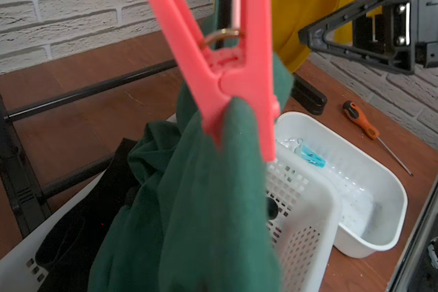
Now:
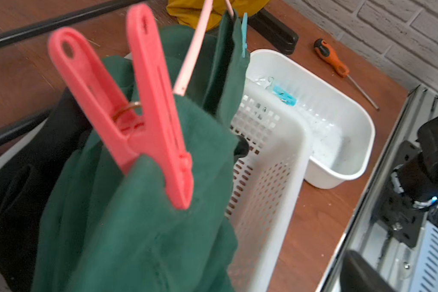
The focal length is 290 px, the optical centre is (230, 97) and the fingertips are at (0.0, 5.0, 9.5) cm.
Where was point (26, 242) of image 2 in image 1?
[72, 290]
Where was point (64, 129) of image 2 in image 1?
[114, 185]
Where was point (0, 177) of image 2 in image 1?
[59, 227]
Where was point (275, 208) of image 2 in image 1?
[303, 275]
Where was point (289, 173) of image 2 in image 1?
[318, 239]
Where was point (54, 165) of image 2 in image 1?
[104, 219]
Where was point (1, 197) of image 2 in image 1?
[57, 245]
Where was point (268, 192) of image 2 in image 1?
[296, 257]
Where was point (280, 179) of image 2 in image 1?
[309, 245]
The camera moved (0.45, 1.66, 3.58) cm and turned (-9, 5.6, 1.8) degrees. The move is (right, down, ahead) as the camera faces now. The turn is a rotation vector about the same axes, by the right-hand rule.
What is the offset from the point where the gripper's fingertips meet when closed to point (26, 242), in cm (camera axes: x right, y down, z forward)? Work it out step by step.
In image 1: (72, 290)
Lens distortion: small
Corrected for the turn = (72, 290) rotated by (9, -5.6, -1.8) degrees = (55, 244)
Parallax in x = 55 - 26 = 29 px
Pixels from centre = 55 - 230 = -175 px
Depth = (focal length · move right - pixels from centre · move ahead) / parallax = (290 · 0.45 - (-175) · 3.58) / 29 = (130.5 - (-626.5)) / 29 = 757 / 29 = 26.1 cm
Right of the camera ≈ -18.4 cm
Down from the camera ≈ 12.3 cm
From the fingertips = (right, down, depth) - fingertips = (-18.4, 12.3, 26.1) - (0.0, 5.0, 9.5) = (-18.4, 7.3, 16.6) cm
Is that point where the fingertips would close? no
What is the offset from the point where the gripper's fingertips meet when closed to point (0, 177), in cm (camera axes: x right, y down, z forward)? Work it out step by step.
In image 1: (59, 227)
Lens distortion: small
Corrected for the turn = (59, 227) rotated by (9, -5.6, -1.8) degrees = (34, 187)
Parallax in x = 34 - 0 = 34 px
Pixels from centre = 34 - 230 = -196 px
Depth = (focal length · move right - pixels from centre · move ahead) / parallax = (290 · 0.45 - (-196) · 3.58) / 34 = (130.5 - (-701.68)) / 34 = 832.18 / 34 = 24.5 cm
Right of the camera ≈ -19.5 cm
Down from the camera ≈ 6.4 cm
From the fingertips = (right, down, depth) - fingertips = (-19.5, 6.4, 24.5) - (0.0, 5.0, 9.5) = (-19.5, 1.4, 15.0) cm
Is that point where the fingertips would close? no
